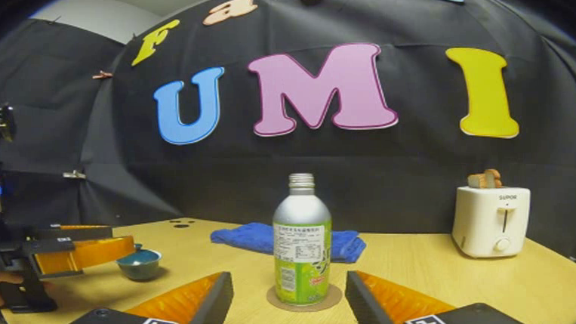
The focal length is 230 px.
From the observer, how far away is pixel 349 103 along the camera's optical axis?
21.41 inches

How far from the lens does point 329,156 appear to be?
1.896 ft

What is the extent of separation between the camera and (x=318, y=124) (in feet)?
1.880

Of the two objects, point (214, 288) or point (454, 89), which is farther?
point (454, 89)

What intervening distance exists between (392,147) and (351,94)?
0.182 metres

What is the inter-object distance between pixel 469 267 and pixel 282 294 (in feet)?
1.148

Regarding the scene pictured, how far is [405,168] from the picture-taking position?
1.710ft

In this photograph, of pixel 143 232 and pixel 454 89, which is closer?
pixel 454 89

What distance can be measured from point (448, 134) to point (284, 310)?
0.578 m

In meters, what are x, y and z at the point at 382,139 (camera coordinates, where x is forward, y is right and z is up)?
(0.532, 0.232, 0.072)

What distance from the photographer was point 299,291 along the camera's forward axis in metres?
0.233

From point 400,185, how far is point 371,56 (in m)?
0.396

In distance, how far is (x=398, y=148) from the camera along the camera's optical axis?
0.521 meters

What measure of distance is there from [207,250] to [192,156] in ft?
1.243

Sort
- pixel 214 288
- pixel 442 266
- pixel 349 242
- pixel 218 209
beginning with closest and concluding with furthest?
pixel 214 288, pixel 442 266, pixel 349 242, pixel 218 209

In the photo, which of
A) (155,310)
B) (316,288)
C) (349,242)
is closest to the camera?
(155,310)

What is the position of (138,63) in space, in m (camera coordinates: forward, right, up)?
(0.643, -0.569, 0.480)

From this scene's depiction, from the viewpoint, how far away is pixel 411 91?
49.4cm

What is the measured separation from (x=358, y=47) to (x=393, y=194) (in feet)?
1.496

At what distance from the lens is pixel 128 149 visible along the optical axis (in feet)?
2.204

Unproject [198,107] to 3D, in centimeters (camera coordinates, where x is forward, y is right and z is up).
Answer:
(67.4, -28.3, 20.9)

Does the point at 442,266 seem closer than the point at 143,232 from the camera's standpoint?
Yes

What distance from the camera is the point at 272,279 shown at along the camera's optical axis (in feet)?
1.044
